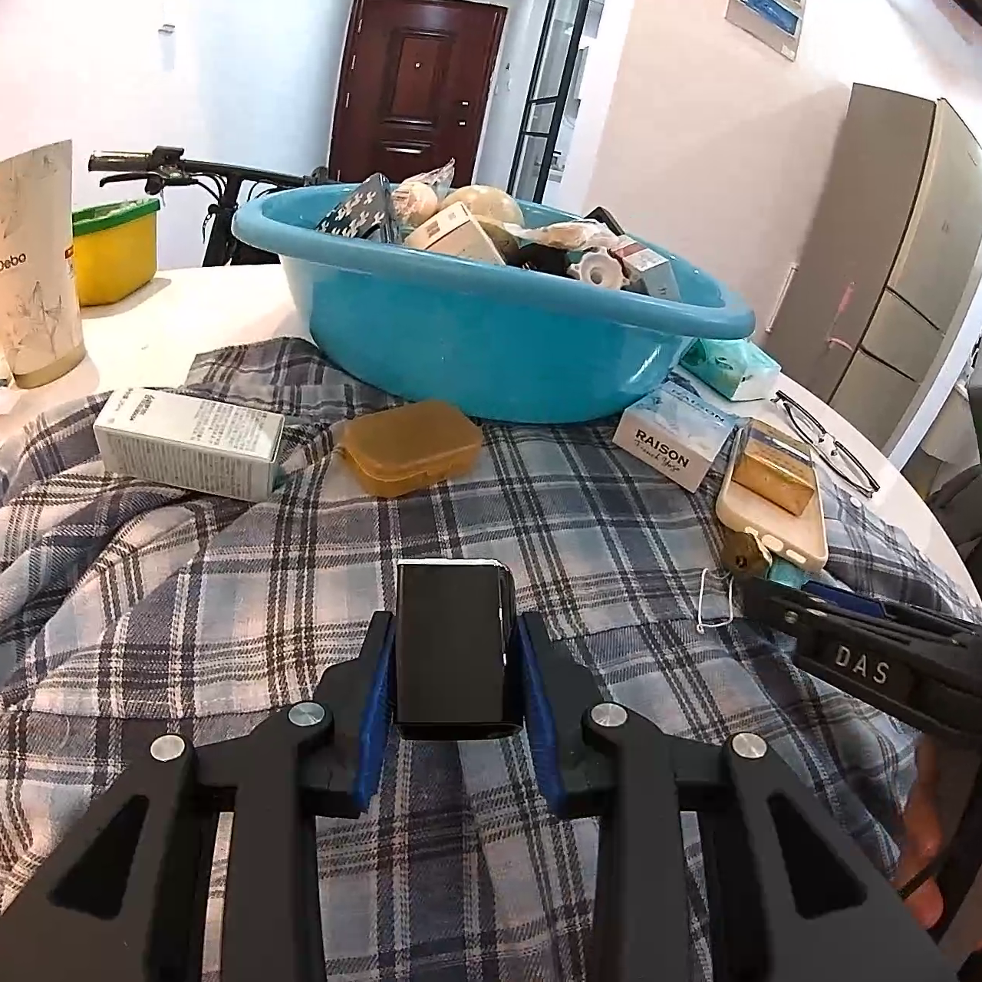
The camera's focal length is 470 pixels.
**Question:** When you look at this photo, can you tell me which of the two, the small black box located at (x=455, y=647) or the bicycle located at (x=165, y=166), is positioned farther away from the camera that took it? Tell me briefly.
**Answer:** It's the bicycle.

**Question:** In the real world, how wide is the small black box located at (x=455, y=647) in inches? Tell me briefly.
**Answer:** Looks like 1.1 inches.

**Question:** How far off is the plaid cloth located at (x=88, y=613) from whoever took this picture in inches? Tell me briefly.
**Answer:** Looks like 5.0 inches.

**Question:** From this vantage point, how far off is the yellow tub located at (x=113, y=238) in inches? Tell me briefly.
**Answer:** 11.3 inches.

